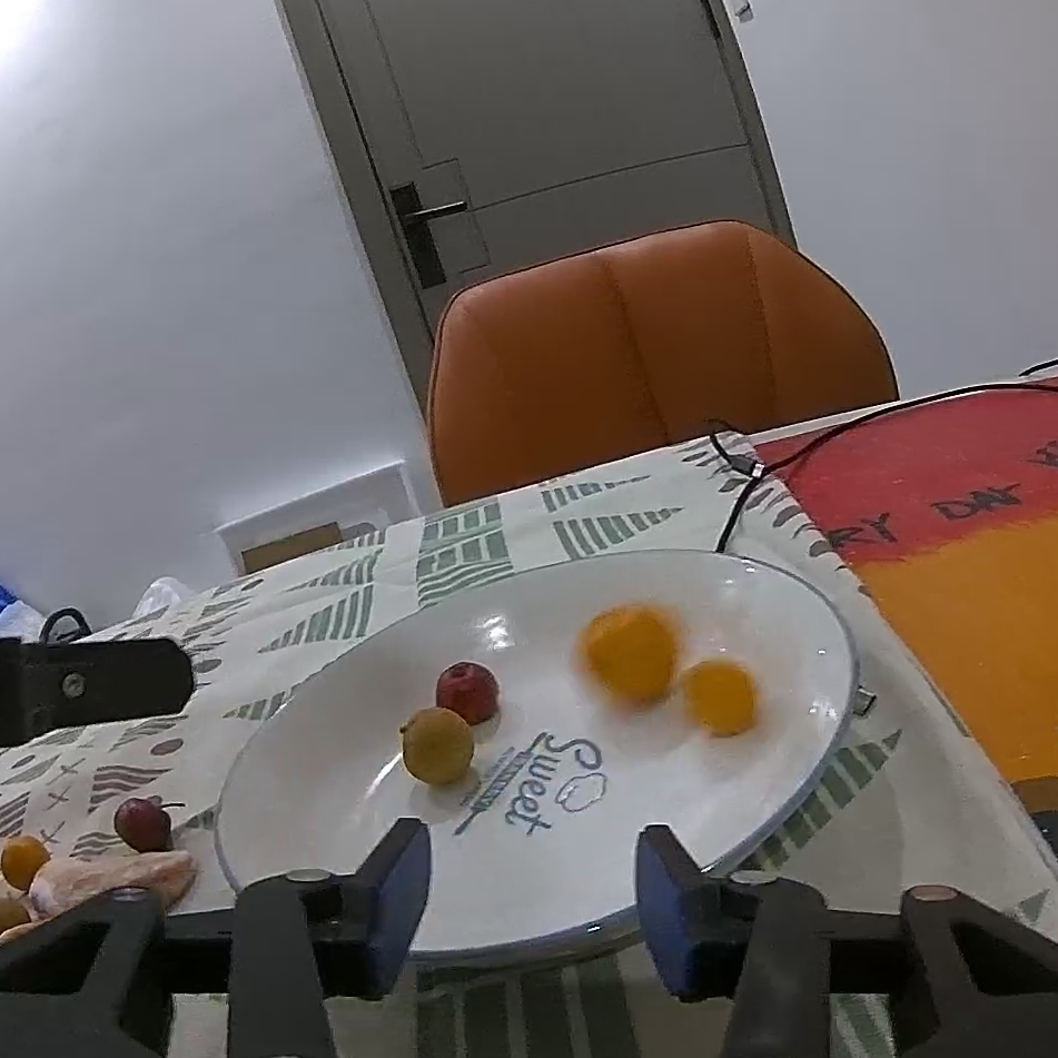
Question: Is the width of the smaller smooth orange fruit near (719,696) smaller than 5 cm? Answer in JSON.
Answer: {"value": true}

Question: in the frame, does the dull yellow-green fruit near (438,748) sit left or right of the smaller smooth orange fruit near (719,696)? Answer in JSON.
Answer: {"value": "left"}

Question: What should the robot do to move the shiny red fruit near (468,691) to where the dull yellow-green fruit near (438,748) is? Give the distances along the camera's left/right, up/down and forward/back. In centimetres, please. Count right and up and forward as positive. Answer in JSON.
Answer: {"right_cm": -0.8, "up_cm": -1.7, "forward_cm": -3.1}

